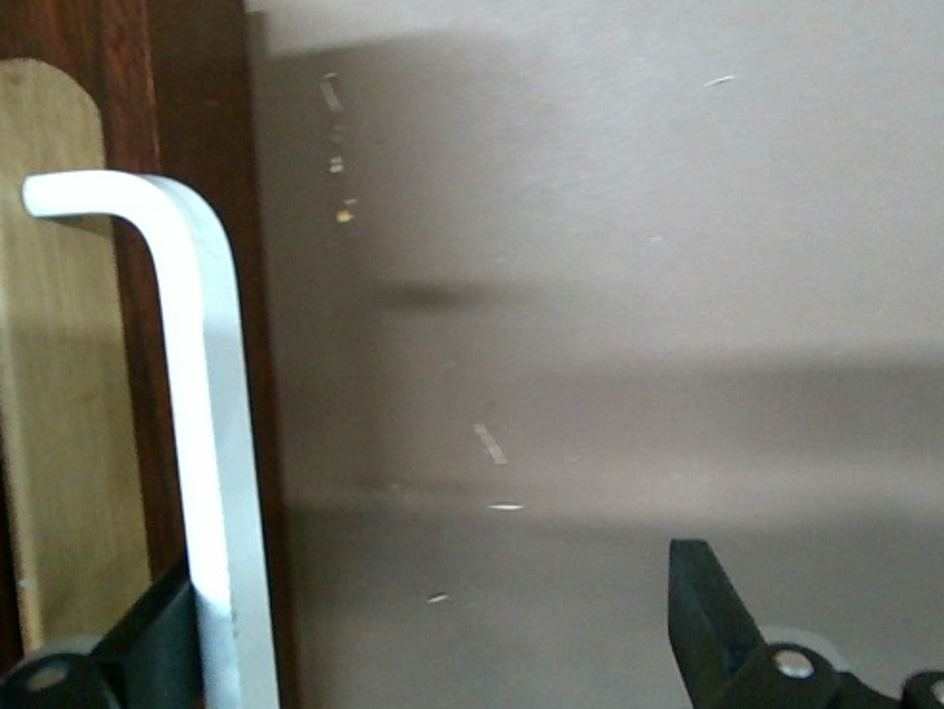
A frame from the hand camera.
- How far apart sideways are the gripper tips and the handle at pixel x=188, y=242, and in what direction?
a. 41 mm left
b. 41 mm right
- a
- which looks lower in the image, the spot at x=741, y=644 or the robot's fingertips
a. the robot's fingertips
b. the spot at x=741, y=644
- b
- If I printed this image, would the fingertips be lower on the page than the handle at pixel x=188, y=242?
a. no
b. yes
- b
